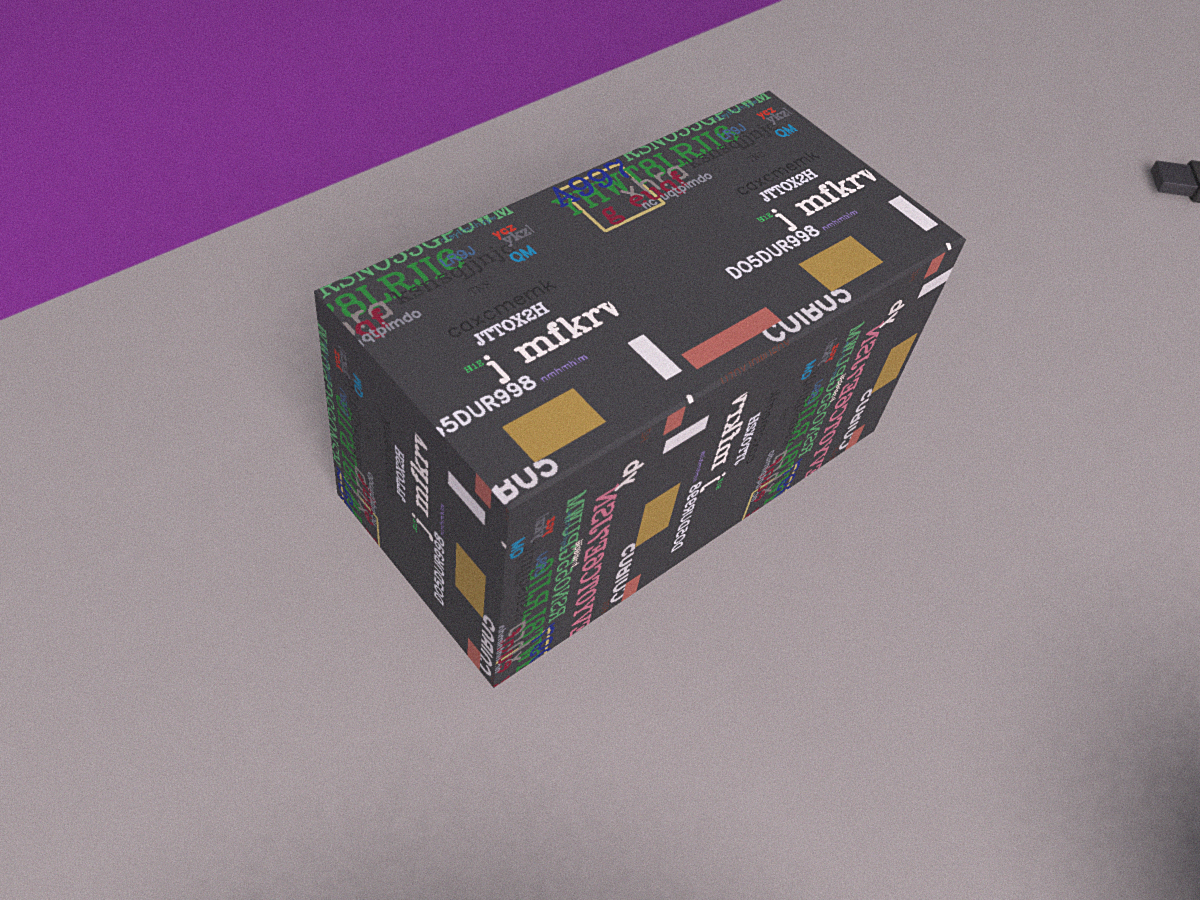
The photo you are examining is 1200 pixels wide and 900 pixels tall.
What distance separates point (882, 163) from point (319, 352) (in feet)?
0.66

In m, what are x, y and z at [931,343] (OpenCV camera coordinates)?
(0.097, -0.031, 0.338)

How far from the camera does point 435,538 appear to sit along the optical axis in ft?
0.78

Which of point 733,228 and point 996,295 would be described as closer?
point 733,228

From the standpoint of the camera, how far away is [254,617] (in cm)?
26.0

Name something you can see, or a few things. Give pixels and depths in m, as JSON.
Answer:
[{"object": "plug", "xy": [1178, 178], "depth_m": 0.392}]

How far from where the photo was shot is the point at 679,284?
0.783 feet

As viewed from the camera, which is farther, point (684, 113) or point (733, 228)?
point (684, 113)

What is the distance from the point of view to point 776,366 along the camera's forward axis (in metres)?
0.24

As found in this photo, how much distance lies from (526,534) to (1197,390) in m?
0.23

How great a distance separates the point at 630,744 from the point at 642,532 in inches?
1.83

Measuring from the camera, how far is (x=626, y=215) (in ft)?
0.82

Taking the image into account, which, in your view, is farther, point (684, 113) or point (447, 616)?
point (684, 113)

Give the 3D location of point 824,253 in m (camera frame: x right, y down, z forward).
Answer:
(0.049, -0.043, 0.250)

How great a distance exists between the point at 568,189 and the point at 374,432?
6.8 cm

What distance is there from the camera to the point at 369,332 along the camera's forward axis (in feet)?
0.72

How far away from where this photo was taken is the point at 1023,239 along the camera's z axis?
1.222ft

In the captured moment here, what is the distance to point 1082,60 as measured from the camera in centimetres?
44.2
